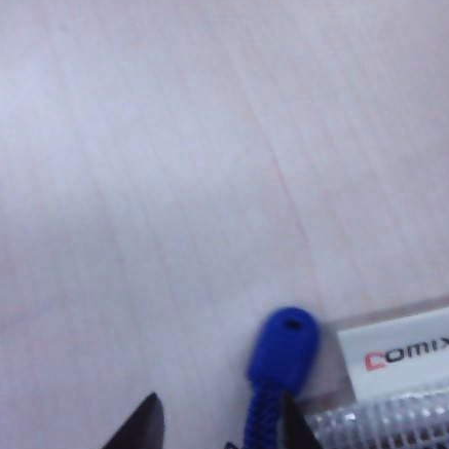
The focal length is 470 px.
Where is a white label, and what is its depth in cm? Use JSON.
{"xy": [437, 346], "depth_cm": 11.4}
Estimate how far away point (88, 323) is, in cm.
13.7
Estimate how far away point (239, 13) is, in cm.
14.8
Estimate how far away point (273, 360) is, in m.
0.120
